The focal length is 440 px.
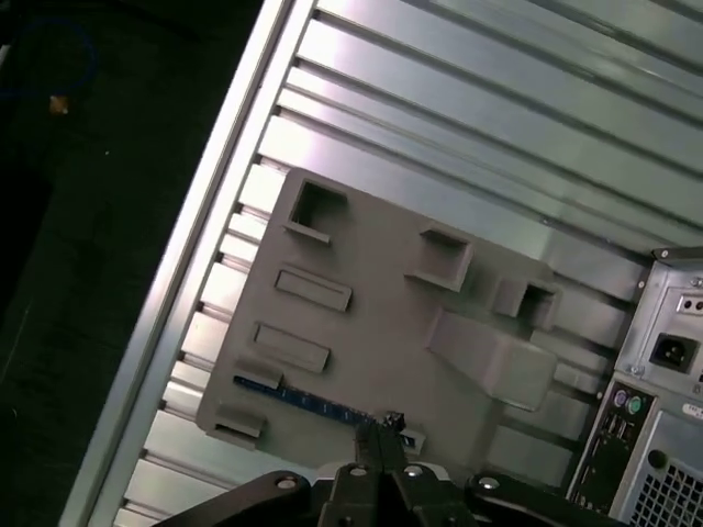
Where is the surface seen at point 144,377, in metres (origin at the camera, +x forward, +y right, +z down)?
(0.332, -0.158, 0.083)

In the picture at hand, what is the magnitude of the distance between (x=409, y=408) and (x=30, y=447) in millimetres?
1201

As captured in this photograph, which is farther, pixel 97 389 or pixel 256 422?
pixel 97 389

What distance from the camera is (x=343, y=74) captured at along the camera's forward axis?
33.0 centimetres

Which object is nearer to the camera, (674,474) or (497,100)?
(674,474)

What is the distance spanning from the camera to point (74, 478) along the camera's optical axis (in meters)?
1.104

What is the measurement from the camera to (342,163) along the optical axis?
0.330 metres

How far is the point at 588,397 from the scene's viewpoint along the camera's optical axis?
0.344 metres

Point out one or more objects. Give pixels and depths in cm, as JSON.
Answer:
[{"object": "grey holder block", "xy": [385, 331], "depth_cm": 32.5}]

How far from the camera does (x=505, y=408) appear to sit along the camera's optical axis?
338 millimetres

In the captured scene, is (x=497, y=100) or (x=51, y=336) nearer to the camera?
(x=497, y=100)

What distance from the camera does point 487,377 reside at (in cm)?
19.4

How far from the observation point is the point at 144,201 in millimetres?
1098

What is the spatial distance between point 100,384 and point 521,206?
3.715 feet

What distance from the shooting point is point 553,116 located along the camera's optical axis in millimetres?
338

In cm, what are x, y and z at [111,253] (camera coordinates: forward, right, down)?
(109.4, -60.3, -4.1)

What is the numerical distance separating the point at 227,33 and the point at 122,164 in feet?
1.408

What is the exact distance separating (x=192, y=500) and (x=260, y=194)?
0.236m
